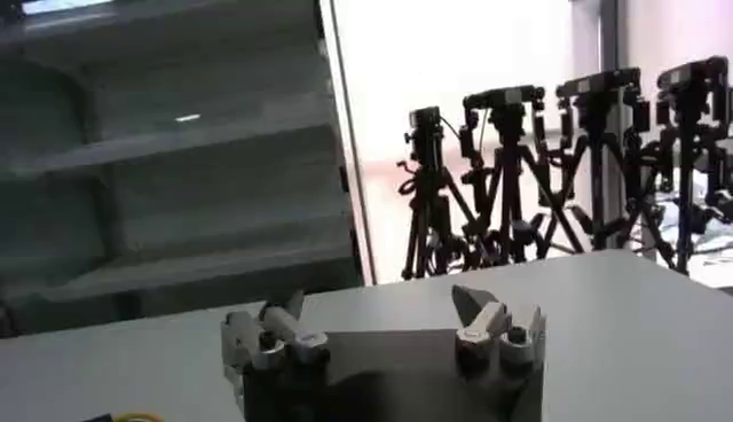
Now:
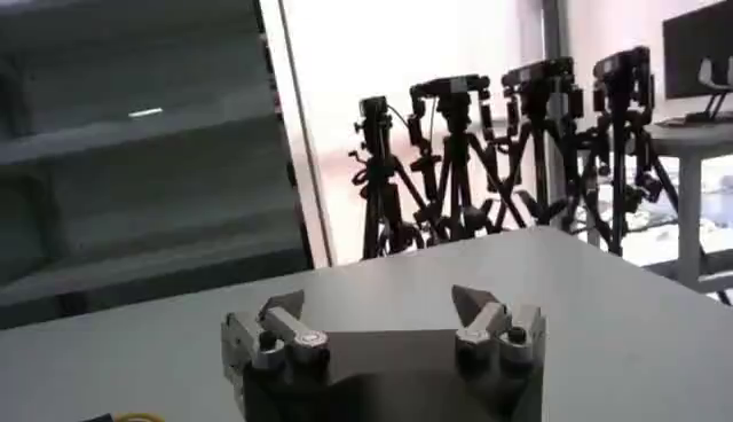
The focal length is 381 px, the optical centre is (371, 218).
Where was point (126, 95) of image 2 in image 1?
[185, 103]
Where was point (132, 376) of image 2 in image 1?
[207, 385]
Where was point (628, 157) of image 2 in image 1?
[697, 174]
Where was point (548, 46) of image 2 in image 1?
[604, 56]
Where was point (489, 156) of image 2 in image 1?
[542, 169]
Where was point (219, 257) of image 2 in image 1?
[268, 263]
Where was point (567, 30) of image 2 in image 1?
[627, 39]
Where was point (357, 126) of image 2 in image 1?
[408, 137]
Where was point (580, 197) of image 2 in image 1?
[638, 215]
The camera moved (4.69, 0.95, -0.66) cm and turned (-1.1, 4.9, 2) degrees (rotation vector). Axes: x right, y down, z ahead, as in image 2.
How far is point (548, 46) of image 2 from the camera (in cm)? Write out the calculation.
In image 1: (604, 56)
Lens distortion: small
Corrected for the turn = (604, 56) rotated by (1.1, -4.9, -2) degrees = (557, 48)
Disparity in x = 557 − 548 = 9 px, too small to triangulate
Estimated depth ≈ 157.2 cm
